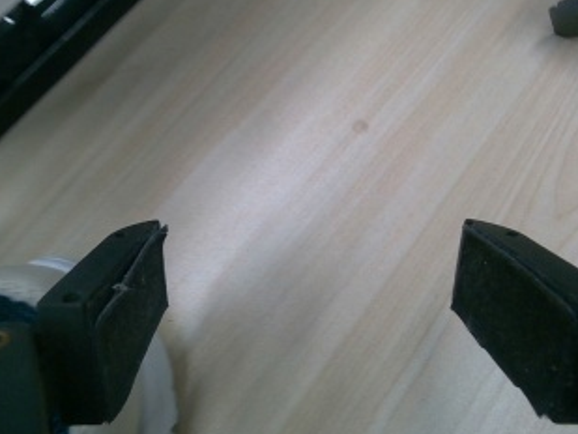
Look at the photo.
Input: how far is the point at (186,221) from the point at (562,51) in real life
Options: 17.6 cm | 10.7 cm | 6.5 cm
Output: 17.6 cm
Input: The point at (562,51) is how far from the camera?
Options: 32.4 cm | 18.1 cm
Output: 18.1 cm
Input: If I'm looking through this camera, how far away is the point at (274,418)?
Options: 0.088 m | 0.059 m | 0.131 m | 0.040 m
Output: 0.131 m
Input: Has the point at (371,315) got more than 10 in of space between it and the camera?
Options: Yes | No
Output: No
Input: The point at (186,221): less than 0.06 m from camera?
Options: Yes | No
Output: No
